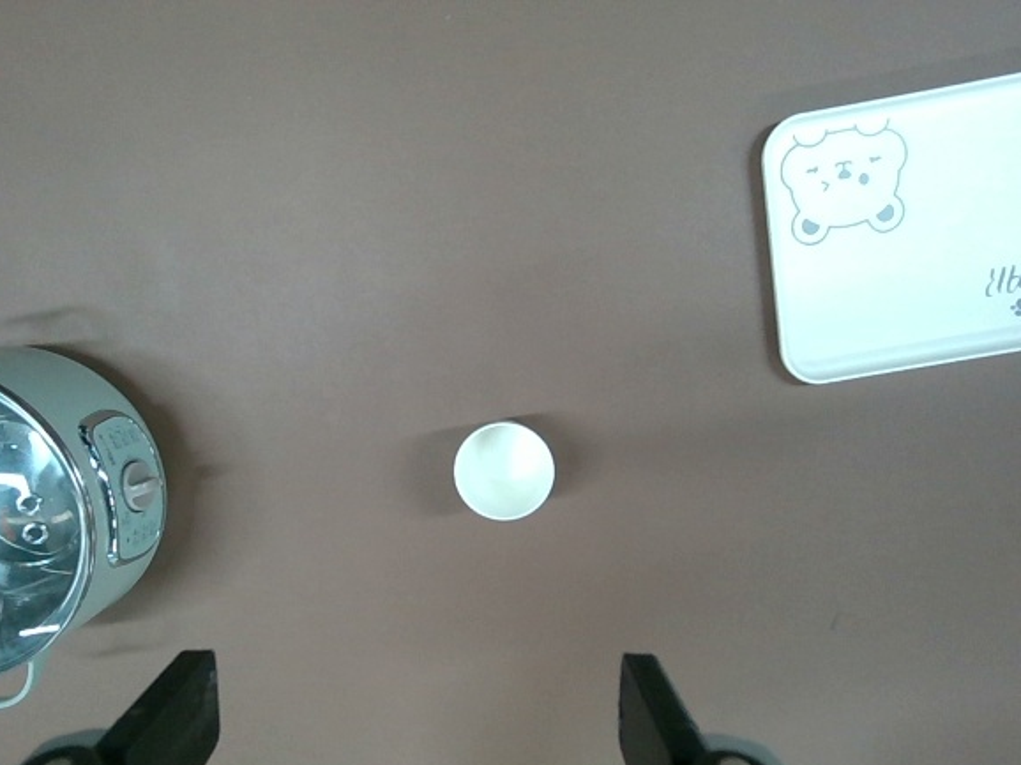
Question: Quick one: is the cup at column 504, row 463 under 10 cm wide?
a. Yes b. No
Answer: a.

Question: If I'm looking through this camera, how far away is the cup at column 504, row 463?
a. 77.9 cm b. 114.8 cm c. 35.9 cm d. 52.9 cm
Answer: d.

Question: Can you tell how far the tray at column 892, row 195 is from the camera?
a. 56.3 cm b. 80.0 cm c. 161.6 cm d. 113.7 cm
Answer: a.

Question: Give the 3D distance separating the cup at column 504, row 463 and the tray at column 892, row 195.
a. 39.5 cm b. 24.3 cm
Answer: a.

